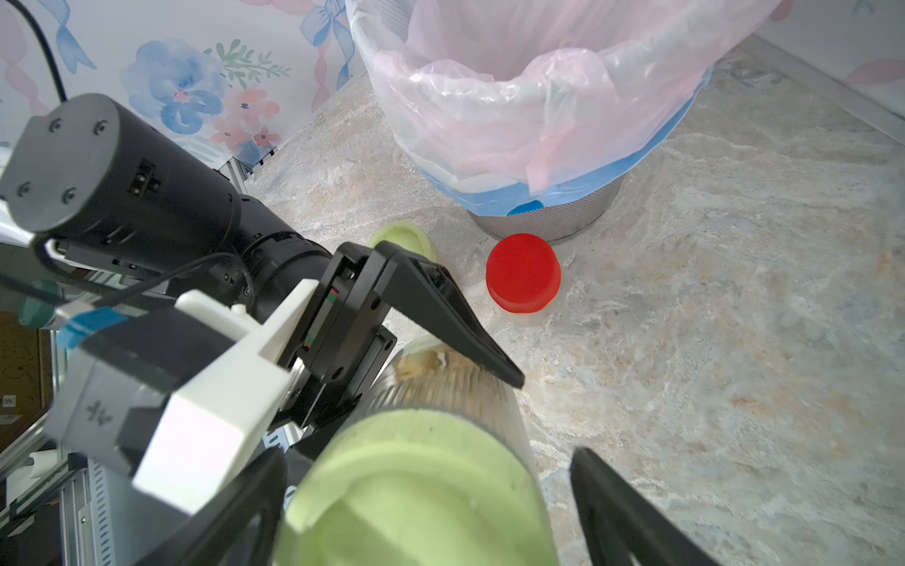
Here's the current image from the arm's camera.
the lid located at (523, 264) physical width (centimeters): 6.9
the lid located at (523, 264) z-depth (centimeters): 30.1
